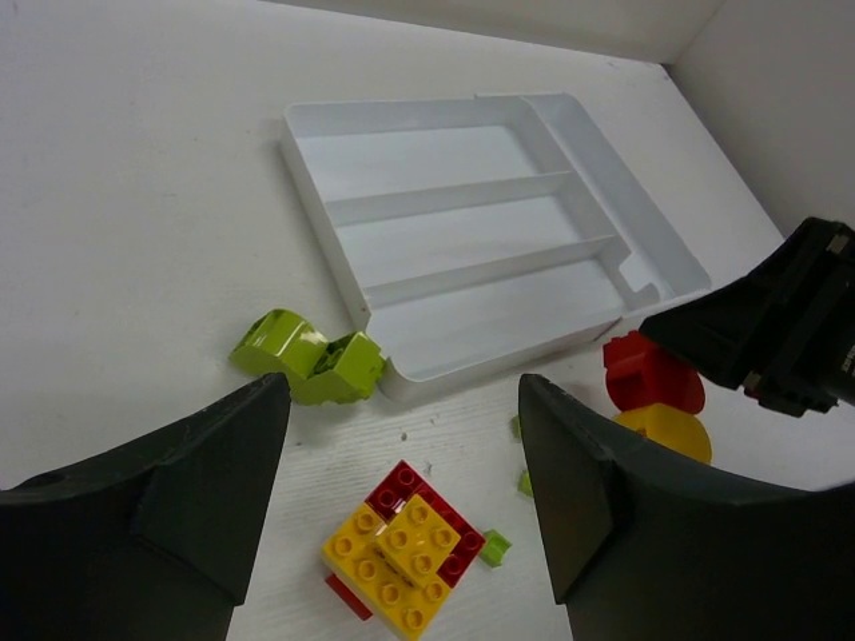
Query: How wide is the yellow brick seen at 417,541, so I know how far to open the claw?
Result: 31mm
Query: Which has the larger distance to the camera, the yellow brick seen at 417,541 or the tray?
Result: The tray
